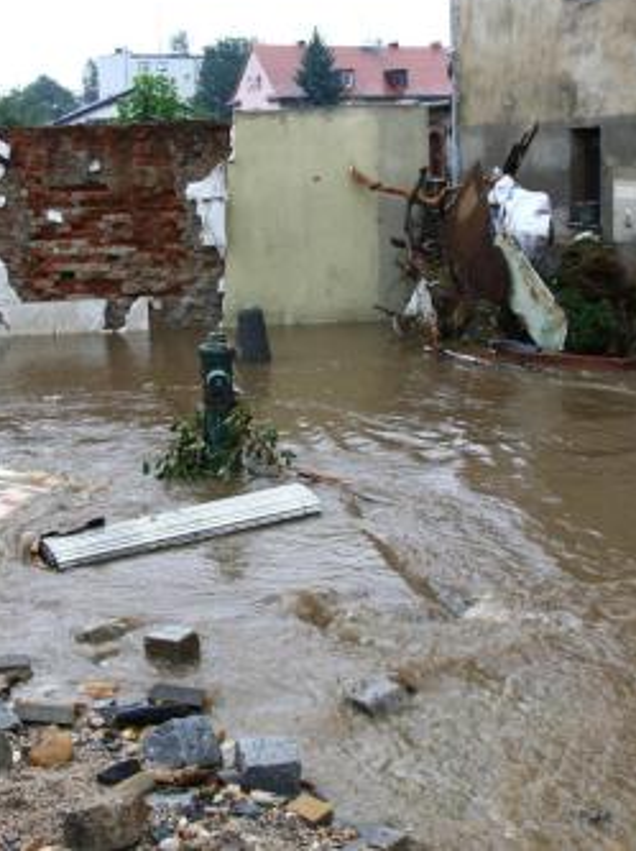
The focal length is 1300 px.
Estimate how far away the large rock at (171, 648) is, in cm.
526.2
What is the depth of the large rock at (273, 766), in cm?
414.5
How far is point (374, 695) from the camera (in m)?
4.738
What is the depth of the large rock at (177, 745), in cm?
434.0
